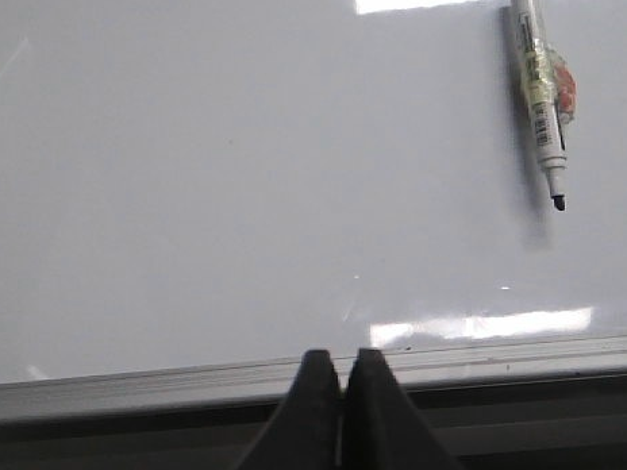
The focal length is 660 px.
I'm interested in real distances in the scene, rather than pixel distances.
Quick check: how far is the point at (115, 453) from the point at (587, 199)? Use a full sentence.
The point at (587, 199) lies at a distance from the point at (115, 453) of about 0.282 m.

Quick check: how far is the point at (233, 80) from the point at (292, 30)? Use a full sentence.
The point at (292, 30) lies at a distance from the point at (233, 80) of about 0.045 m.

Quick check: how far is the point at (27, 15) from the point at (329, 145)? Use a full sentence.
The point at (329, 145) lies at a distance from the point at (27, 15) of about 0.186 m.

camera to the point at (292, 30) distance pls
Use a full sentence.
The point at (292, 30) appears at a camera distance of 0.375 m.

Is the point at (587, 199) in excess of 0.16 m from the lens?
Yes.

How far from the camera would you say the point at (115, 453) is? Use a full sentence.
The distance between the lens and the point at (115, 453) is 0.362 m.

